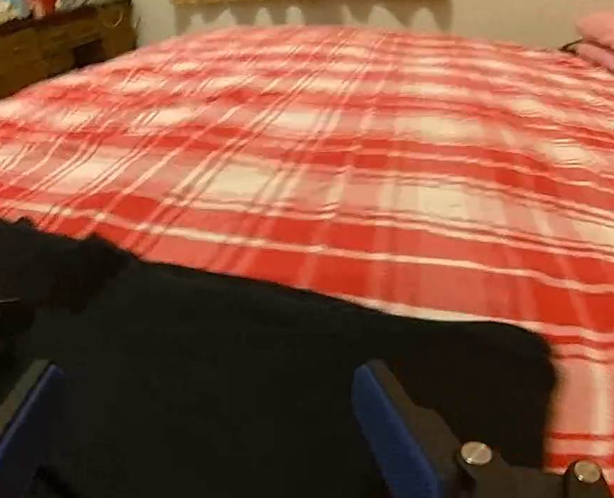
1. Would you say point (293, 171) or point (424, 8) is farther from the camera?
point (424, 8)
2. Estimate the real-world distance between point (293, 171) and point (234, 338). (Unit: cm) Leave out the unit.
20.6
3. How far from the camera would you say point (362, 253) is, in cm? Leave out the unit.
26.0
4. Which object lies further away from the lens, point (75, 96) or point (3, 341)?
point (75, 96)
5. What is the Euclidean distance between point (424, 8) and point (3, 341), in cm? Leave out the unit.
230.5
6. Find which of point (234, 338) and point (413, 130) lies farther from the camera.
point (413, 130)
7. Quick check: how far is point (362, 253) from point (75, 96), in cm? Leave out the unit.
61.2
